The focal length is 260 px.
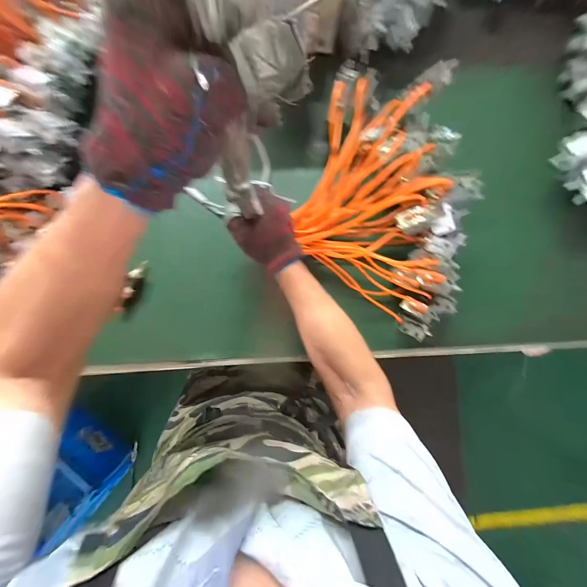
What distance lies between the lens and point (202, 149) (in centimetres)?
15.5

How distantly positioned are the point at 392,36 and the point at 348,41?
3.08 inches

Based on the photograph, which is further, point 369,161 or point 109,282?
point 369,161

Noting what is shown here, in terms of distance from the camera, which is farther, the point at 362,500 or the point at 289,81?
the point at 362,500

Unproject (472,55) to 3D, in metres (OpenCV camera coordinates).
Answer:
(0.380, -0.504, 0.548)

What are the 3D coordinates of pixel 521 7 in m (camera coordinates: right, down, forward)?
(0.466, -0.584, 0.529)

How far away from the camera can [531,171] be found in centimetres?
51.6

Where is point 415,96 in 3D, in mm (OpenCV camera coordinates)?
(166, -267, 351)

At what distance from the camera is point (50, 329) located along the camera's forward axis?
0.675 feet

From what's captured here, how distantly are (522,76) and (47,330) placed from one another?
0.872 m

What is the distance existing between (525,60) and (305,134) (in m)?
0.481

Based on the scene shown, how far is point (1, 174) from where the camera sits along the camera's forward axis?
0.392 m

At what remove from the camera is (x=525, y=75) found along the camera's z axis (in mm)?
525

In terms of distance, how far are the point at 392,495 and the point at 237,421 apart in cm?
23.2

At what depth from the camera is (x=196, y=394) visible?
0.505 metres

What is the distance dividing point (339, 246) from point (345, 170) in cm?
12.3

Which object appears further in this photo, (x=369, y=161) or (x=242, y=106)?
(x=369, y=161)

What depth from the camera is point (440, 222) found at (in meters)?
0.413

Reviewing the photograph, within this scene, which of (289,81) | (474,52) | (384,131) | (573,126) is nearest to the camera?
(289,81)

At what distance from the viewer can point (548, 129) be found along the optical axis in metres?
0.494

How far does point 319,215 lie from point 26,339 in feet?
1.246

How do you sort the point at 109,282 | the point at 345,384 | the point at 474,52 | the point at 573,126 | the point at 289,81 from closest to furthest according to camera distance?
the point at 289,81
the point at 109,282
the point at 345,384
the point at 573,126
the point at 474,52

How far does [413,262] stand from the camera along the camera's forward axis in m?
0.395
